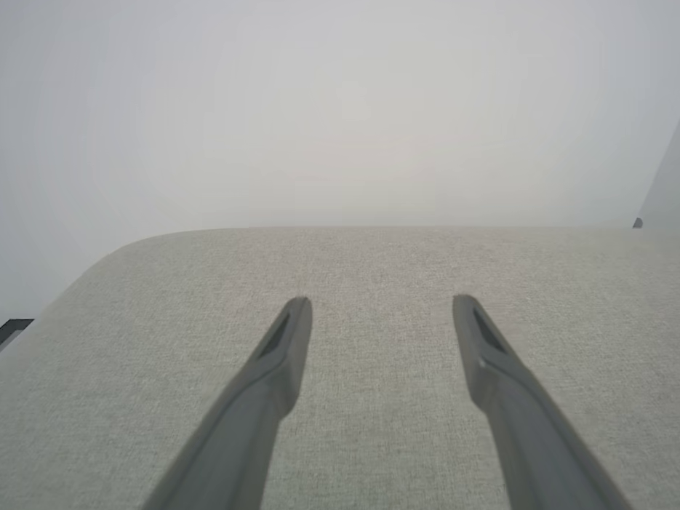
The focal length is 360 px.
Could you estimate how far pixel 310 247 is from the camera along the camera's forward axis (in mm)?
418

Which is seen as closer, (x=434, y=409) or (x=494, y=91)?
(x=434, y=409)

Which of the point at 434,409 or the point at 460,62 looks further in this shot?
the point at 460,62

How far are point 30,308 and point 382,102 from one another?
94.7 centimetres

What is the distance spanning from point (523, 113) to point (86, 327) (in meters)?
0.669

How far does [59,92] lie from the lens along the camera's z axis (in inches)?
25.44

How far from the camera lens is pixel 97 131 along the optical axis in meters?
0.677

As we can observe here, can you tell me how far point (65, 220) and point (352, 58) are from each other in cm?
65.8

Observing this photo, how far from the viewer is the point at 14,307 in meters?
0.931

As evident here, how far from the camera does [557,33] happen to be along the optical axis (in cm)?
51.6

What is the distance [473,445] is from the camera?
204mm

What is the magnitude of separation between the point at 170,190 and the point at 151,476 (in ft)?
1.985

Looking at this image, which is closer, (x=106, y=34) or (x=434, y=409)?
(x=434, y=409)

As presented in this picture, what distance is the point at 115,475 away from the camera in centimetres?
21.9

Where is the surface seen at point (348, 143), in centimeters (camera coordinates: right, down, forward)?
(1.6, -20.0, 64.1)

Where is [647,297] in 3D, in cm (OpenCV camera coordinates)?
(28.1, 4.0, 29.2)

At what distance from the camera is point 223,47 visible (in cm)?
58.0
